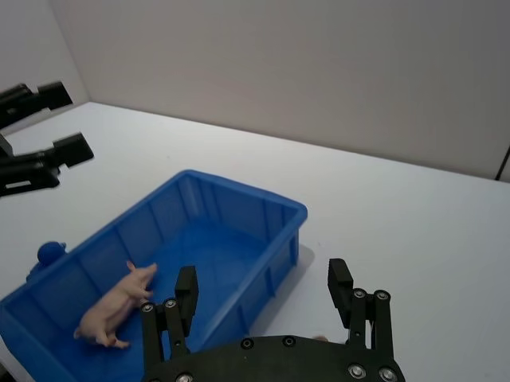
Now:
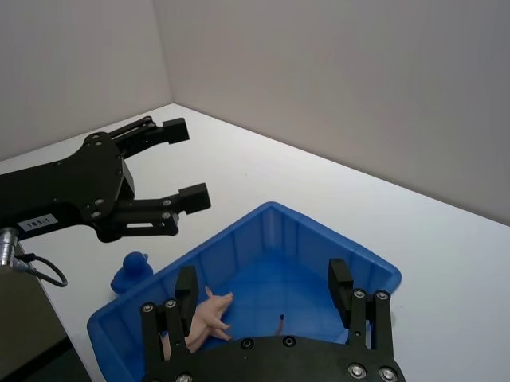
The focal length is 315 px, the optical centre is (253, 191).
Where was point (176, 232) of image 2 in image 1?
[56, 185]
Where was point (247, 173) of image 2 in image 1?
[170, 155]
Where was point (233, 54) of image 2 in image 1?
[140, 41]
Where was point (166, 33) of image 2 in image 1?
[68, 28]
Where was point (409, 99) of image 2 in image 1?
[307, 60]
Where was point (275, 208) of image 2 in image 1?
[190, 175]
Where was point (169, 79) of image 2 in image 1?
[81, 77]
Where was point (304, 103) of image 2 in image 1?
[217, 79]
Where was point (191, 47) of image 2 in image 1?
[97, 39]
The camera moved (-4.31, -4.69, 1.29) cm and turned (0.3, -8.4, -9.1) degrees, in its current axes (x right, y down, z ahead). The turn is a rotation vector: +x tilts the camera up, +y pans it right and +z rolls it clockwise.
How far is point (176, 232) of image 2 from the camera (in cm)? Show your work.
Same point in image 1: (56, 185)
Lens distortion: small
With the camera's turn undone = (56, 185) rotated by (-0.3, 8.4, 9.1) degrees = (118, 162)
Shift in y = 162 − 232 = -70 px
Pixels from centre = 162 − 191 = -29 px
Depth = (focal length × move down − pixels from centre × move ahead) / shift = (315 × (-4.69) − (-29) × 1.29) / (-70) = (-1477.35 − (-37.41)) / (-70) = -1439.94 / (-70) = 20.6 cm
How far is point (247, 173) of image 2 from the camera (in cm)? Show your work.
Same point in image 1: (170, 155)
Lens distortion: small
With the camera's turn undone = (170, 155) rotated by (-0.3, 8.4, 9.1) degrees = (224, 149)
Shift in y = 149 − 173 = -24 px
Pixels from centre = 149 − 191 = -42 px
Depth = (focal length × move down − pixels from centre × move ahead) / shift = (315 × (-4.69) − (-42) × 1.29) / (-24) = (-1477.35 − (-54.18)) / (-24) = -1423.17 / (-24) = 59.3 cm
